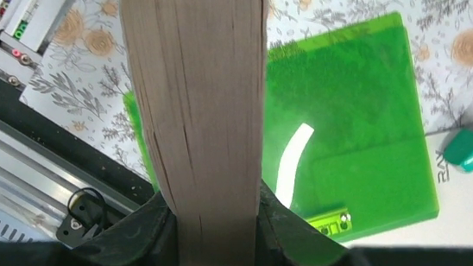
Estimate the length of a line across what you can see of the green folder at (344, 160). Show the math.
Physical span ≈ 24.1 cm
Edges: (322, 34), (358, 236)
Apparent span = √((358 − 322)² + (236 − 34)²) = 205 px
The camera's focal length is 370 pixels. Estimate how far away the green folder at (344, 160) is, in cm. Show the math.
Depth = focal length × physical span ÷ apparent span = 370 × 24.1 ÷ 205 = 43.5 cm
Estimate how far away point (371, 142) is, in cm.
42.6
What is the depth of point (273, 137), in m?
0.42
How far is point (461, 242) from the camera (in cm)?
45.8
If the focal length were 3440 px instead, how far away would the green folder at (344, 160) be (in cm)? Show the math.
Depth = focal length × physical span ÷ apparent span = 3440 × 24.1 ÷ 205 = 404.4 cm
